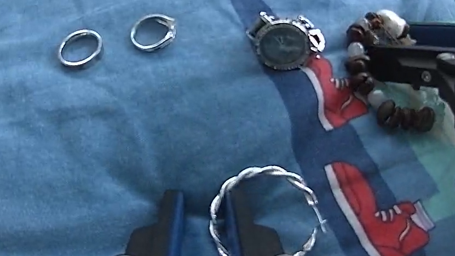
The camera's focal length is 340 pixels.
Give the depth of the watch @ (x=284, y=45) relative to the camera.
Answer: 13.3 cm
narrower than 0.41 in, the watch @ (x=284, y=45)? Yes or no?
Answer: no
